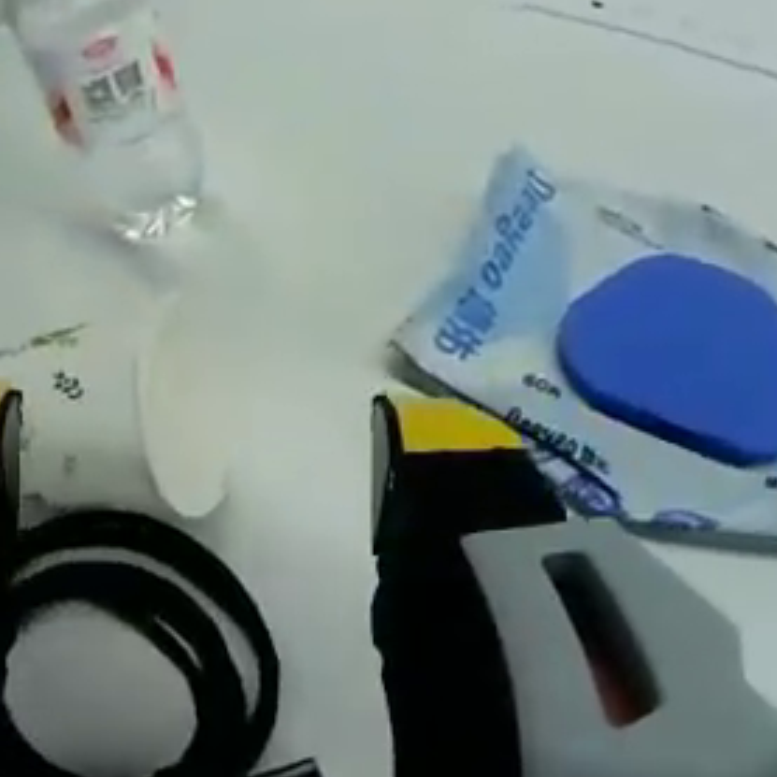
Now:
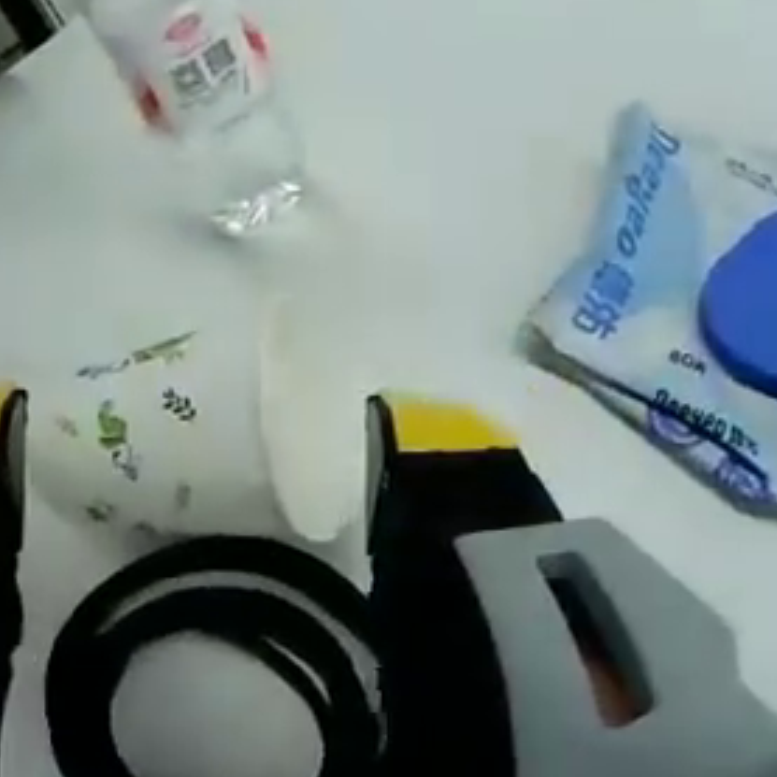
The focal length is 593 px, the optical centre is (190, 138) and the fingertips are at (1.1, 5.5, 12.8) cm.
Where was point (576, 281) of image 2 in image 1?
[440, 307]
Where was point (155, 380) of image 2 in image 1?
[49, 363]
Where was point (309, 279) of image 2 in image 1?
[198, 284]
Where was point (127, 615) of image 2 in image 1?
[20, 583]
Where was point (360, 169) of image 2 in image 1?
[252, 189]
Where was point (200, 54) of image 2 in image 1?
[112, 73]
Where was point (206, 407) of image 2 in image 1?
[93, 389]
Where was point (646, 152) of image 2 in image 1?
[520, 196]
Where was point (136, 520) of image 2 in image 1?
[28, 490]
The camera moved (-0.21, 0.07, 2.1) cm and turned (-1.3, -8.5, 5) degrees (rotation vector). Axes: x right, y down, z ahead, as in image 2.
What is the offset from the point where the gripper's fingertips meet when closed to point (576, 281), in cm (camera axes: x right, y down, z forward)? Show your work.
In image 1: (440, 307)
Lens distortion: too large to triangulate
Estimated depth ≈ 15.6 cm
Right of the camera ≈ 12.3 cm
Down from the camera ≈ 4.6 cm
From the fingertips = (right, down, depth) - fingertips = (12.3, 4.6, 15.6) - (1.1, 5.5, 12.8) = (11.2, -0.9, 2.8) cm
Between the fingers? no
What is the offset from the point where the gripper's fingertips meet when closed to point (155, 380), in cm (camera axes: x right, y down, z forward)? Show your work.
In image 1: (49, 363)
Lens distortion: too large to triangulate
Estimated depth ≈ 14.3 cm
Right of the camera ≈ -0.9 cm
Down from the camera ≈ 6.2 cm
From the fingertips = (right, down, depth) - fingertips = (-0.9, 6.2, 14.3) - (1.1, 5.5, 12.8) = (-2.0, 0.7, 1.5) cm
Between the fingers? no
